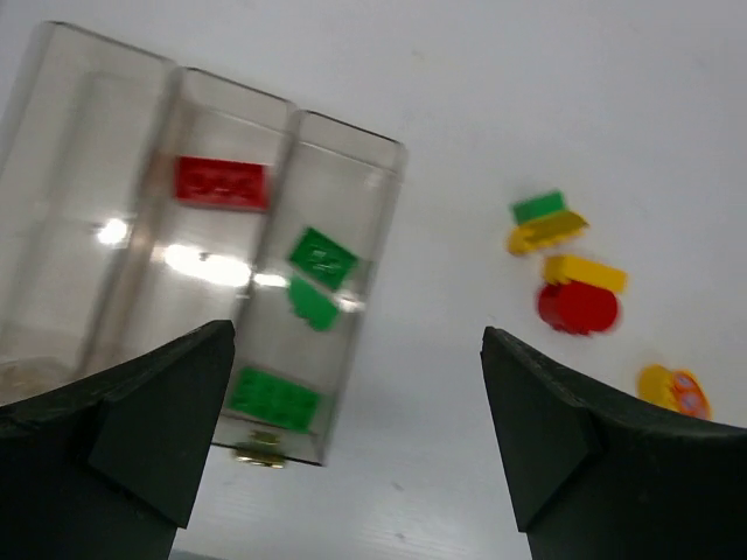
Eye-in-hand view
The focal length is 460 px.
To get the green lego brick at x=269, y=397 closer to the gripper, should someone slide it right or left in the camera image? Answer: right
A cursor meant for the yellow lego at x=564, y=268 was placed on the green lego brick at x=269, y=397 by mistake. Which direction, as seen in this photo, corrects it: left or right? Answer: right
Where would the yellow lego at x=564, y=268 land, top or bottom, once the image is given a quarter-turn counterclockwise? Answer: top
